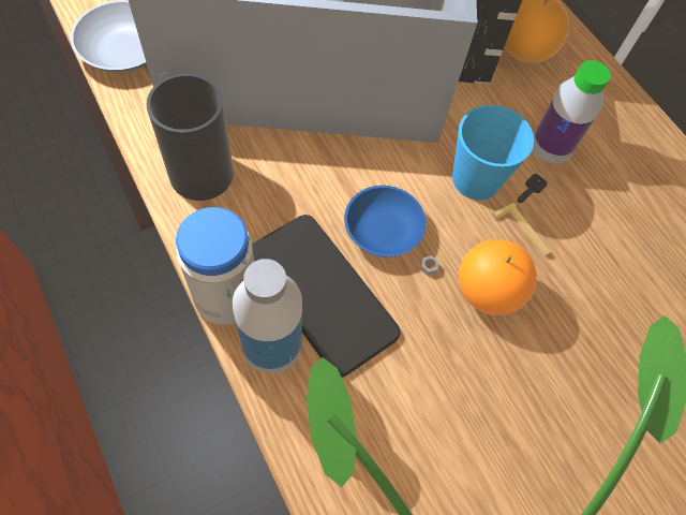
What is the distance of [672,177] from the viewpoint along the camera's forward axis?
0.70 meters

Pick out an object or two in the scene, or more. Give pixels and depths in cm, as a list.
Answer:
- mug (195,148): 57.4 cm
- key (533,187): 68.0 cm
- jar (213,260): 48.9 cm
- bottle (571,113): 62.9 cm

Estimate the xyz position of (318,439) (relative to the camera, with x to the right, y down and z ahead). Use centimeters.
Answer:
(-0.8, 6.0, 21.2)

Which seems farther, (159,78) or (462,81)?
(462,81)

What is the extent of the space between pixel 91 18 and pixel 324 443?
0.67m

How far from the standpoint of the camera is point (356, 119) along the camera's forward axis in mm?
675

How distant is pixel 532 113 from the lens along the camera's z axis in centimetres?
73.0

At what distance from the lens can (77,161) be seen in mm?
1749

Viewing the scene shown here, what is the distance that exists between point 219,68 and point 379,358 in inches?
12.45

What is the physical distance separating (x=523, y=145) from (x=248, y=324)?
0.33 m

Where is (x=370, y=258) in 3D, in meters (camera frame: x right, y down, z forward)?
(0.027, 0.001, 0.634)

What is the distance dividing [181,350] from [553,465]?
1130 mm

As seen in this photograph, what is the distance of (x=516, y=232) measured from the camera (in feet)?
2.16

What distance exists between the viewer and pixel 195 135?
0.56 meters

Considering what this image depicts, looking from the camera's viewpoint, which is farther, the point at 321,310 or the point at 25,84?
the point at 25,84

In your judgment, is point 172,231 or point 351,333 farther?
point 172,231

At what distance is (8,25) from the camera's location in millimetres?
1949

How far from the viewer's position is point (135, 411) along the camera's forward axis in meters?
1.46
